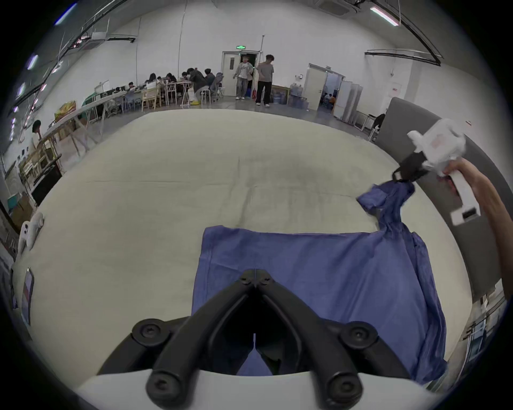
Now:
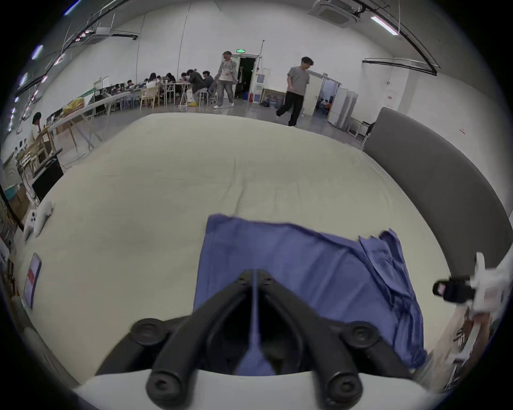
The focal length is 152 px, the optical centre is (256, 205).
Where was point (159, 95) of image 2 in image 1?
[160, 96]
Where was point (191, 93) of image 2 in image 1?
[192, 91]
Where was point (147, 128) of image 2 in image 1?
[143, 127]
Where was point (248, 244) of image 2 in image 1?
[255, 265]
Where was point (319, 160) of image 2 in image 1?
[332, 153]
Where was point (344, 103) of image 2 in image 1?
[349, 97]
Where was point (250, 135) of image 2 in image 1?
[254, 128]
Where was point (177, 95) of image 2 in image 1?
[179, 95]
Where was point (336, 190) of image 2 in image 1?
[355, 187]
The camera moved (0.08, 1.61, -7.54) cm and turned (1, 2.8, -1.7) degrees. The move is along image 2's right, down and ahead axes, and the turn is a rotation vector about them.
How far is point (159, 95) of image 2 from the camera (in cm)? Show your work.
Same point in image 1: (160, 96)
Lens distortion: too large to triangulate
Estimated depth ≈ 336.2 cm
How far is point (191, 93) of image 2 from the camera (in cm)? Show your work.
Same point in image 1: (192, 91)
Lens distortion: too large to triangulate
Estimated depth ≈ 330.2 cm
